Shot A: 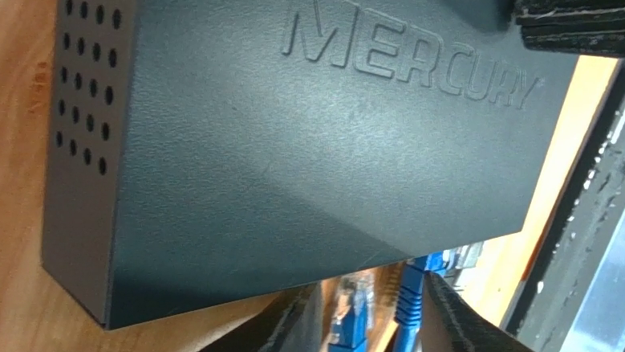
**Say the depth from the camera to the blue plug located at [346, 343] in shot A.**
Around 158 millimeters.

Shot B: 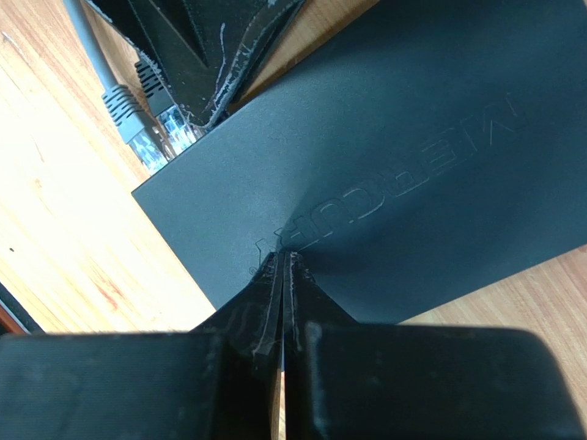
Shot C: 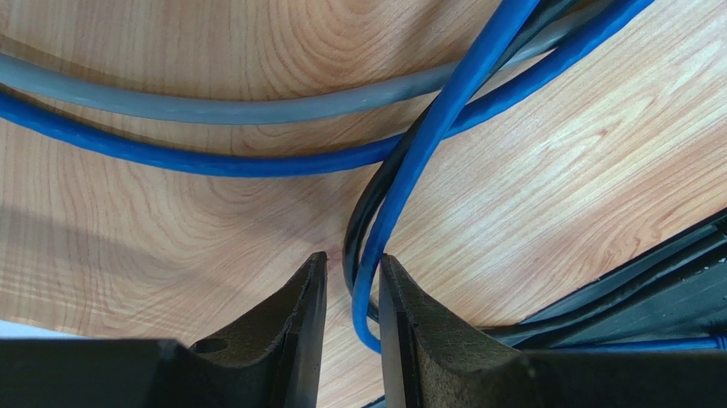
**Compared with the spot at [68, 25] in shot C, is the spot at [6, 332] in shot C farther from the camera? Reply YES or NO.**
YES

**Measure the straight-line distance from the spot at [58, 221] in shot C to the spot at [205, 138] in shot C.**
Straight line: 61 millimeters.

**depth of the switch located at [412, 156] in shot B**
About 141 millimeters from the camera.

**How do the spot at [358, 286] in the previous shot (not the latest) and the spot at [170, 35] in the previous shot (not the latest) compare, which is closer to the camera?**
The spot at [170, 35] in the previous shot (not the latest).

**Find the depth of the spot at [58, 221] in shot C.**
I'd say 137 millimeters.

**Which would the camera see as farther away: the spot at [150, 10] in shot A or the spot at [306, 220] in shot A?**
The spot at [306, 220] in shot A is more distant.

